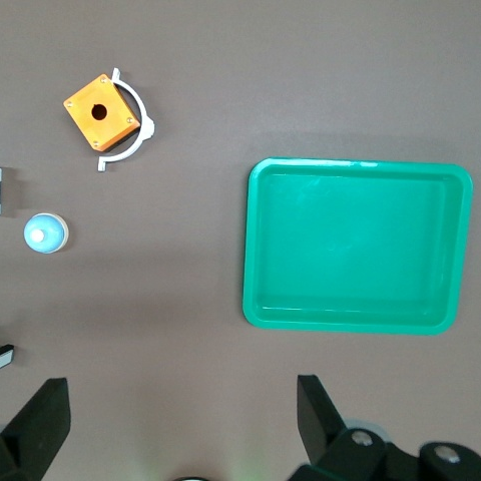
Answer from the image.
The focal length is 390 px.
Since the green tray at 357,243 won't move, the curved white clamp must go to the right in the image to meet it.
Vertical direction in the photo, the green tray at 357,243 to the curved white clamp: up.
